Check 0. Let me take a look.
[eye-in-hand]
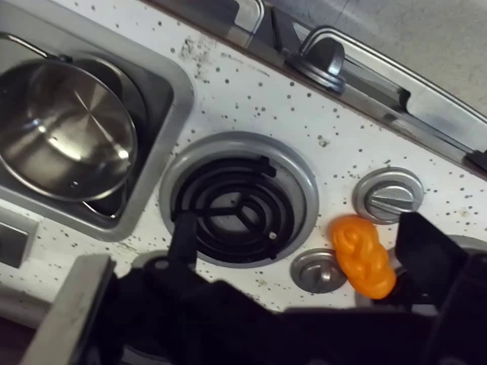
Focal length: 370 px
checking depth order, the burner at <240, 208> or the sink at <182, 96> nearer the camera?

Pretty sure it's the sink.

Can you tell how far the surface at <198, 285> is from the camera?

9.5 cm or so.

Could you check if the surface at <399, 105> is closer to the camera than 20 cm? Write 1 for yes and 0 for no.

0

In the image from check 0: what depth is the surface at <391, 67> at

40.3 cm from the camera.

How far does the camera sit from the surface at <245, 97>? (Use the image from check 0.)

27.5 cm or so.

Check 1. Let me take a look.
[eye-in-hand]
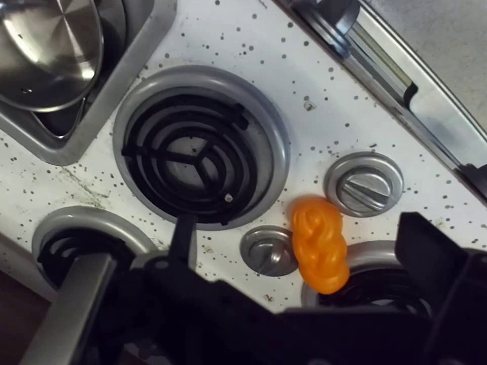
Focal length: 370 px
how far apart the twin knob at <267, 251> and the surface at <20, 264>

Close to 28.0 cm.

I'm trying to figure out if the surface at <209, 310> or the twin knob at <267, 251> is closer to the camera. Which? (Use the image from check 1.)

That's the surface at <209, 310>.

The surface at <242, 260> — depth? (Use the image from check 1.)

Maybe 34.5 cm.

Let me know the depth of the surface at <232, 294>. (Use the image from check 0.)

About 9.1 cm.

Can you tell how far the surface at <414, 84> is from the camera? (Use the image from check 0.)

Estimated at 40.4 cm.

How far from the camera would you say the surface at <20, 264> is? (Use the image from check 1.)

I'd say 40.4 cm.

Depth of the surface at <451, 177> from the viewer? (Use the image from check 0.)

29.6 cm from the camera.

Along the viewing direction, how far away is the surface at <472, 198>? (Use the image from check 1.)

27.2 cm, roughly.

